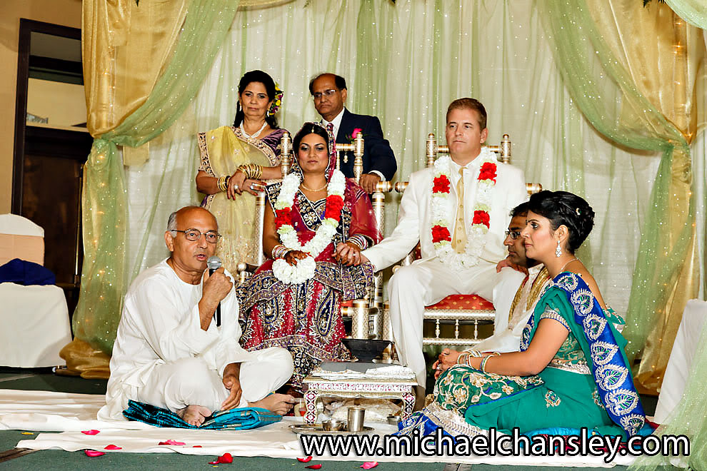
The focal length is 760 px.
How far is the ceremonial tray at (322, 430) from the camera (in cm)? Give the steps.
Opposite edges: (290, 428), (373, 431)
Real size ≈ 35.7 cm
Size in the image = √((373 - 290)² + (431 - 428)²) = 83 px
Depth = focal length × real size / size in the image = 760 × 35.7 / 83 = 326.9 cm
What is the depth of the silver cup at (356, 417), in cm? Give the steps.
Opposite edges: (356, 406), (356, 432)
Real size ≈ 11.1 cm
Size in the image = 432 - 406 = 26 px
Depth = focal length × real size / size in the image = 760 × 11.1 / 26 = 324.5 cm
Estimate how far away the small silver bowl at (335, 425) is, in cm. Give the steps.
Opposite edges: (321, 425), (346, 425)
Real size ≈ 10.6 cm
Size in the image = 346 - 321 = 25 px
Depth = focal length × real size / size in the image = 760 × 10.6 / 25 = 322.2 cm
